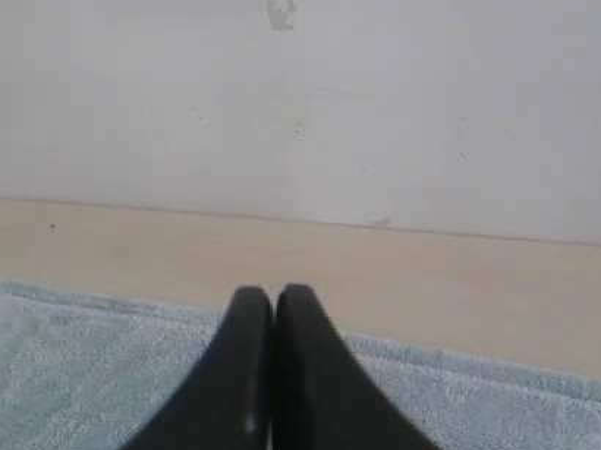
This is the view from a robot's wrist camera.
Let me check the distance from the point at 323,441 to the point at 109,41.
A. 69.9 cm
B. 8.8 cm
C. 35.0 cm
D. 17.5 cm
A.
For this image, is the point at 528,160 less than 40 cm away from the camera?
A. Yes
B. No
B.
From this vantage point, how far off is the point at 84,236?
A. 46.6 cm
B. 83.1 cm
B.
